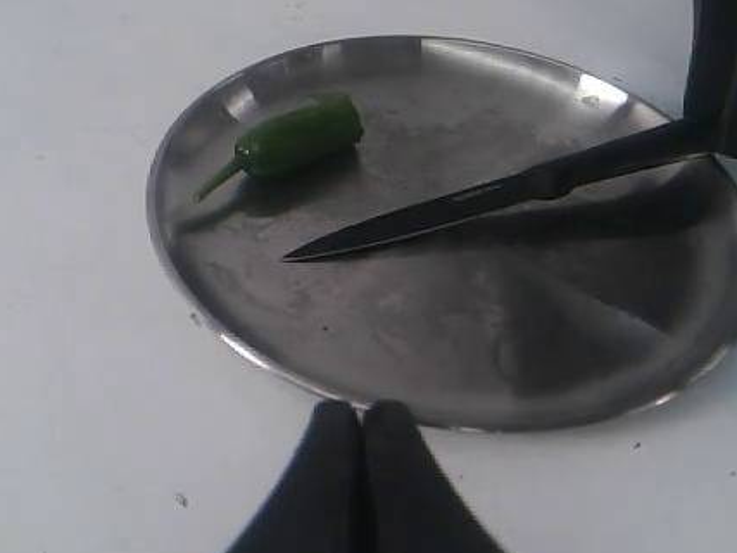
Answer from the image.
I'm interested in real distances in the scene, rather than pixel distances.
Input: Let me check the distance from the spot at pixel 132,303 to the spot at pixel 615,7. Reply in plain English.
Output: I get 39.5 cm.
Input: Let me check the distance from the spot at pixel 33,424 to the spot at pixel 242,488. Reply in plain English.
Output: I get 7.1 cm.
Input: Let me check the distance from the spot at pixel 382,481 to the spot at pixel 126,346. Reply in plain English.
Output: I get 22.3 cm.
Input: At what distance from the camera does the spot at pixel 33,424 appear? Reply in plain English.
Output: 27.2 cm or so.
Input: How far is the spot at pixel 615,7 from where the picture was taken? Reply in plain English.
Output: It's 55.7 cm away.
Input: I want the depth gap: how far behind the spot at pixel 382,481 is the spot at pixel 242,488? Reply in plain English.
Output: By about 16.7 cm.
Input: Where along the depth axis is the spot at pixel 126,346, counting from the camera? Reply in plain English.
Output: Around 29.9 cm.
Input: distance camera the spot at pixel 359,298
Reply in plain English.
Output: It's roughly 32.6 cm from the lens.
